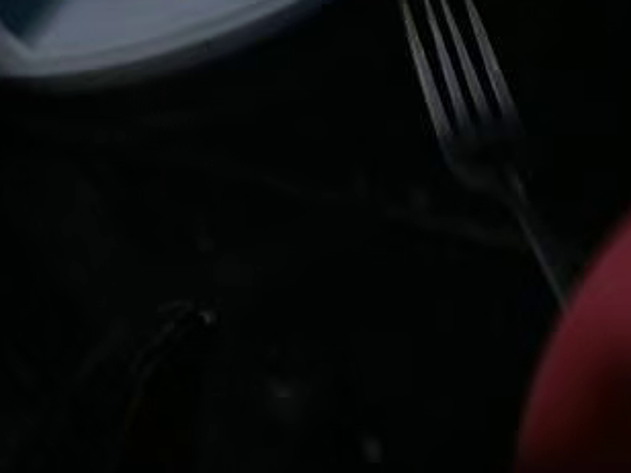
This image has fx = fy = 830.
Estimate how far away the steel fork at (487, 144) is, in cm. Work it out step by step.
Real size: about 2.2 cm
Edges: (446, 159), (521, 132)
Apparent size = sqrt((521 - 446)^2 + (159 - 132)^2) = 80 px
Distance = focal length * real size / apparent size = 830 * 2.2 / 80 = 22.8 cm
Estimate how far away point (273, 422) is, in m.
0.179
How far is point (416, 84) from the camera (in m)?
0.252
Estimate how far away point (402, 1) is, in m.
0.287
